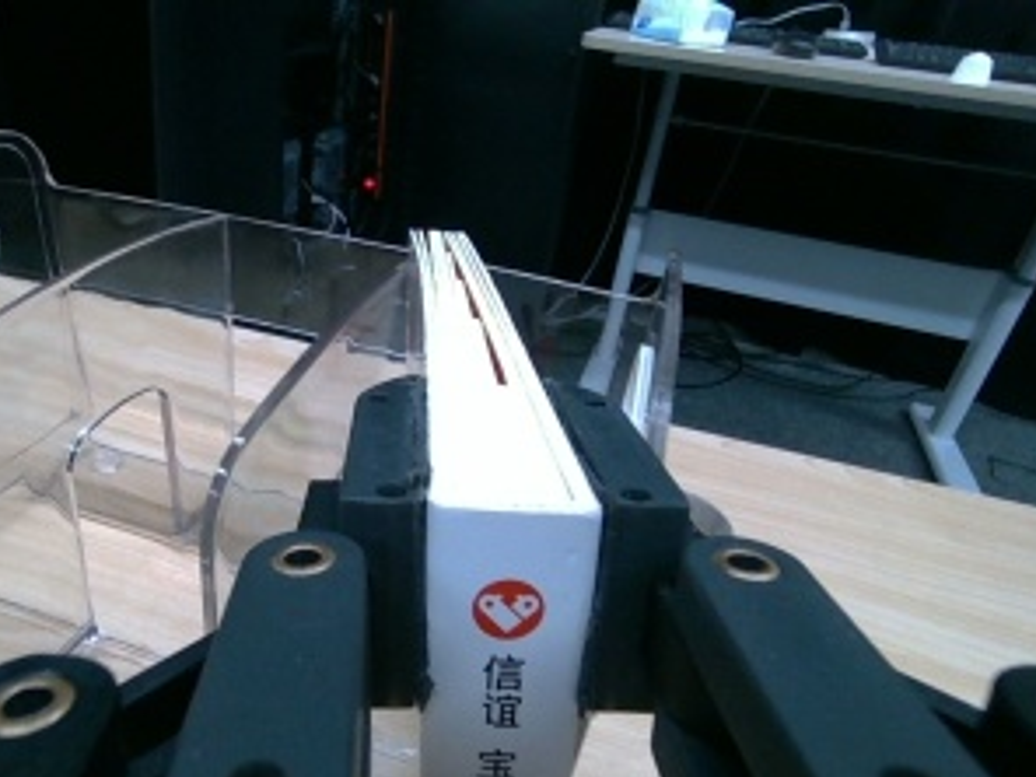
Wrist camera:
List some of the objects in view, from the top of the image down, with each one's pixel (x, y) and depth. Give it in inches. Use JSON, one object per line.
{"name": "black keyboard", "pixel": [761, 36], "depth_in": 49.3}
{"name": "white computer mouse", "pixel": [974, 68], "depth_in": 43.1}

